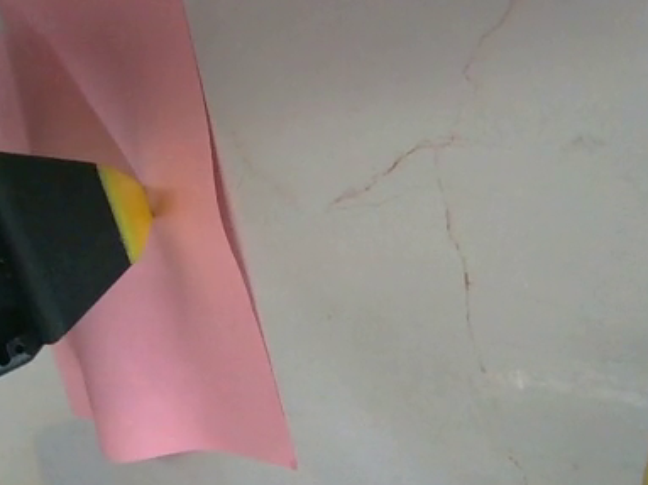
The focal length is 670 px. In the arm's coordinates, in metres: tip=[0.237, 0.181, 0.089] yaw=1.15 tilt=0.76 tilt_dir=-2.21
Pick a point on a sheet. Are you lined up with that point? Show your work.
Sheet: pixel (176, 342)
Where the gripper would land, going straight down: (555, 295)
Error right in the image ≈ -0.148 m
Error up in the image ≈ -0.066 m
Image right, in the arm's axes = (cos(yaw), sin(yaw)) = (cos(1.15), sin(1.15)) = (0.408, 0.913)
Image up, in the arm's axes = (-sin(yaw), cos(yaw)) = (-0.913, 0.408)
Move = error right * image right + error up * image up = -0.148 * (0.408, 0.913) + (-0.066) * (-0.913, 0.408) = (0.000, -0.162) m
New position = tip + move = (0.237, 0.181) + (0.000, -0.162) = (0.237, 0.019) m
Length of the move = sqrt(0.000^2 + (-0.162)^2) = 0.162 m
Lined up (within 0.02 m)? 0.162 >= 0.02, so no
